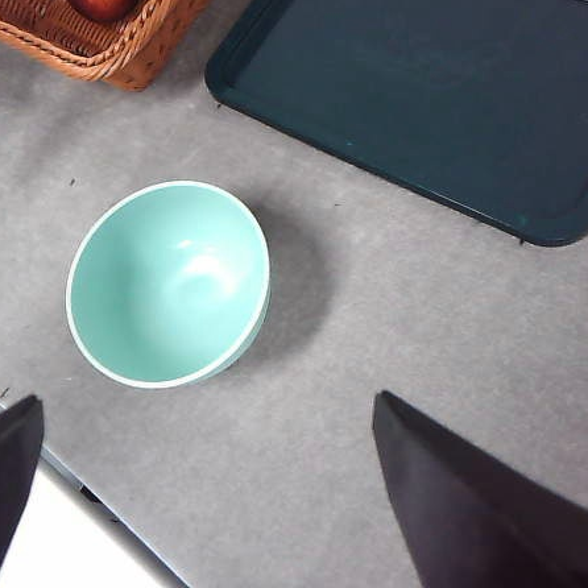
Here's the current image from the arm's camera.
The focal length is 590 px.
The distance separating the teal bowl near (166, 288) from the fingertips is 256 mm.
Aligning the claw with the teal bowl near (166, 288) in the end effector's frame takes 27 mm left and 75 mm down.
